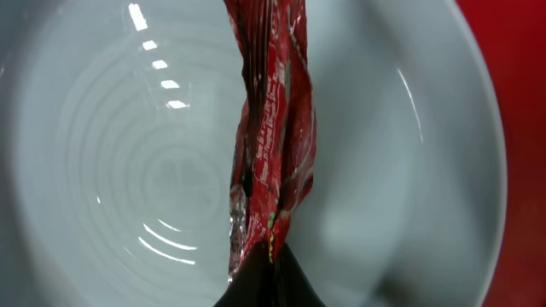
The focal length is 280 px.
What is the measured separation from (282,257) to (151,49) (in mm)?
78

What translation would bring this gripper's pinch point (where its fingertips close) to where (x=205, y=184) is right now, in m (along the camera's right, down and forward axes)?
(-0.022, -0.024, 0.001)

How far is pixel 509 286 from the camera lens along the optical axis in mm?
86

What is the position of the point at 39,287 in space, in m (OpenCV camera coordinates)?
(-0.098, 0.057, 0.116)

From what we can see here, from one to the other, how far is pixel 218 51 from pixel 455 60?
0.231 feet

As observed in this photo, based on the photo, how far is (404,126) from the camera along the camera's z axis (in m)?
0.08

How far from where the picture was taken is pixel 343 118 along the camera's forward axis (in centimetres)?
8.7

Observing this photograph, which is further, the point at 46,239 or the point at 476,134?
the point at 46,239

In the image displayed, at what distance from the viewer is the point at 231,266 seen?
99 millimetres

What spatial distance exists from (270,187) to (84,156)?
7.6 cm

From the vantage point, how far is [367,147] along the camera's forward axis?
0.09 meters

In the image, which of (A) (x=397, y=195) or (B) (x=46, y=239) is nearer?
(A) (x=397, y=195)

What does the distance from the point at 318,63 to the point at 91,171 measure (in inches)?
3.63

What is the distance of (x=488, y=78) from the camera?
0.08 metres

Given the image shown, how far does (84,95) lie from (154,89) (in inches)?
1.12

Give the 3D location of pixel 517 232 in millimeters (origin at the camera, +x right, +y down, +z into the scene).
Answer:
(75, 24, 83)

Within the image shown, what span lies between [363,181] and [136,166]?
8.0 cm

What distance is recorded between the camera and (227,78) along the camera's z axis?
0.09 meters

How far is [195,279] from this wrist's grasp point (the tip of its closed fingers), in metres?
0.03

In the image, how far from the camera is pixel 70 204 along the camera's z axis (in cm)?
11.0

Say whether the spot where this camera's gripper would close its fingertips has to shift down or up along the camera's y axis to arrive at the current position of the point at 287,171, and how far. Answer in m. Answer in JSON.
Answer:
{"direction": "up", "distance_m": 0.030}

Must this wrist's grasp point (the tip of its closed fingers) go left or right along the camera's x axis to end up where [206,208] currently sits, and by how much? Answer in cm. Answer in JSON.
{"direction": "left", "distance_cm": 2.2}

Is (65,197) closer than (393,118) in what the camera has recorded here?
No

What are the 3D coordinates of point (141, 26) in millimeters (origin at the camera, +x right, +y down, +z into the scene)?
(-43, -43, 92)

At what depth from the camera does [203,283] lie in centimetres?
10.4
